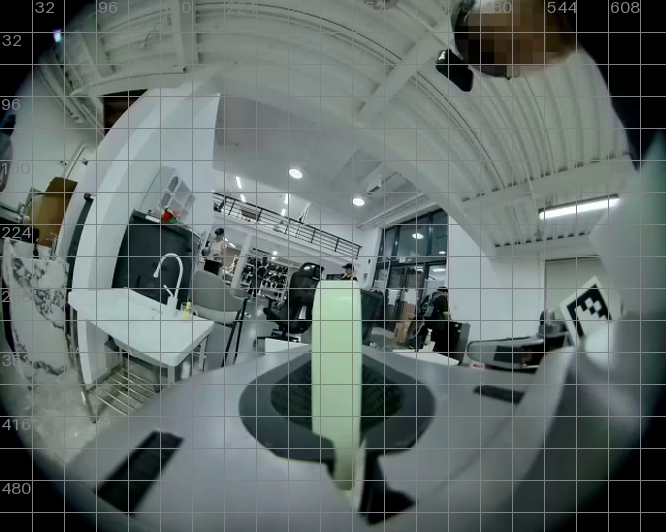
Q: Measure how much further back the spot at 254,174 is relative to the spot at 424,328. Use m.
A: 3.84 meters
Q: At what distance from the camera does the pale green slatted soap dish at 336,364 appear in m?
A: 0.07 meters
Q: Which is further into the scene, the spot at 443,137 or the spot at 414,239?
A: the spot at 414,239
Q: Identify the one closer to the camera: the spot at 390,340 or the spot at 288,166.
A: the spot at 390,340
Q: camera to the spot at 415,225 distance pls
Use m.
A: 5.69 meters
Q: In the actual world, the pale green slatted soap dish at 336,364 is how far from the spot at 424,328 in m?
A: 2.85 meters
